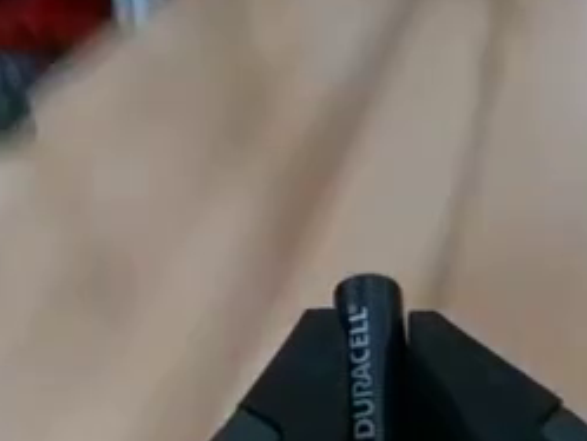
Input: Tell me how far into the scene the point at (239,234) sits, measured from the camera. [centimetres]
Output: around 25.3 cm
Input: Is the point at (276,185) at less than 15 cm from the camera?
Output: no
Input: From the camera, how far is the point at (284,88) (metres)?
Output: around 0.340 m
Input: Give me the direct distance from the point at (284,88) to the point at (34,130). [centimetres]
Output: around 11.4 cm
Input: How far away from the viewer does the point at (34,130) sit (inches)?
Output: around 13.6 in
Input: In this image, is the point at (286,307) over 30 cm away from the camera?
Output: no
